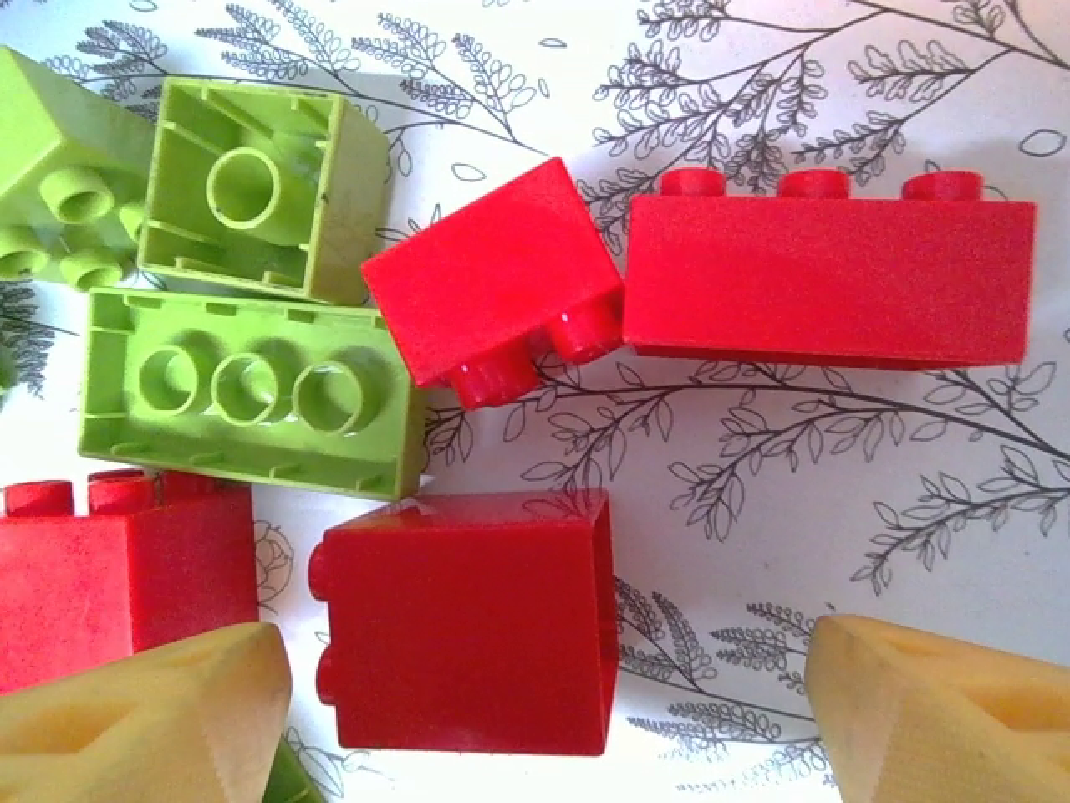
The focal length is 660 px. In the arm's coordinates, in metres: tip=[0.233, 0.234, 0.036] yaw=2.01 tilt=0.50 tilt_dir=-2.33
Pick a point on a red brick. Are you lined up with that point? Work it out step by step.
Red brick: at (470, 619)
Going straight down, the gripper lands at: (548, 649)
Offset right in the image ≈ -0.009 m
Offset up in the image ≈ 0.006 m
Image right, in the arm's axes = (cos(yaw), sin(yaw)) = (cos(2.01), sin(2.01)) = (-0.425, 0.905)
Image up, in the arm's axes = (-sin(yaw), cos(yaw)) = (-0.905, -0.425)
Move = offset right × image right + offset up × image up = -0.009 × (-0.425, 0.905) + 0.006 × (-0.905, -0.425) = (-0.002, -0.011) m
Target = tip + move = (0.233, 0.234) + (-0.002, -0.011) = (0.231, 0.223) m
Distance to move = √((-0.002)² + (-0.011)²) = 0.011 m
Lined up (within 0.02 m)? 0.011 < 0.02, so yes
